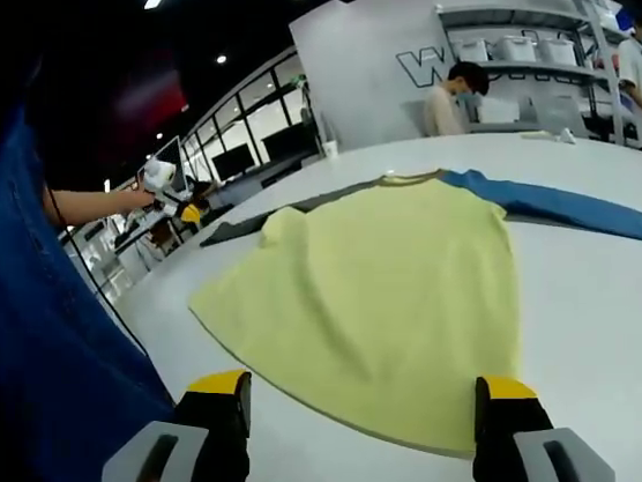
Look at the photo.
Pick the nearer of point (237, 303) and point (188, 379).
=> point (188, 379)
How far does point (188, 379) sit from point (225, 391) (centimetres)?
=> 15.0
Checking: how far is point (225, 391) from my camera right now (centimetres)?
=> 8.0
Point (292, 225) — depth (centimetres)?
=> 40.6
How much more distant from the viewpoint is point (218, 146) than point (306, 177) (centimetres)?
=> 409.0
